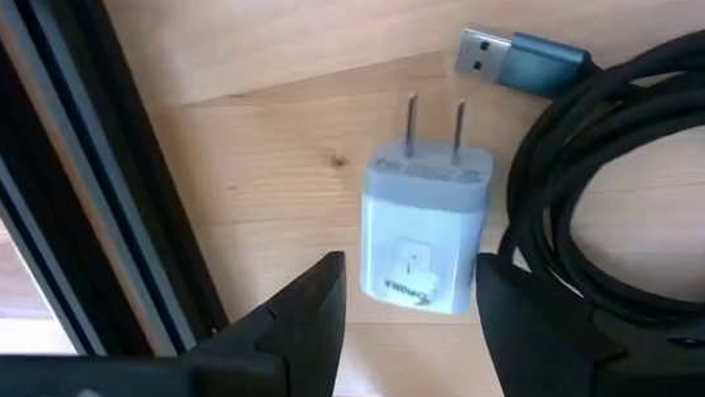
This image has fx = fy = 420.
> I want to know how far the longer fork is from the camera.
No longer fork visible.
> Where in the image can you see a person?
Person not found.
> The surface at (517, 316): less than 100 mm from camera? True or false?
True.
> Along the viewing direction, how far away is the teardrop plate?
No teardrop plate in view.
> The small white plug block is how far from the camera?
103 mm.
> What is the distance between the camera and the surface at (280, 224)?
157 mm.
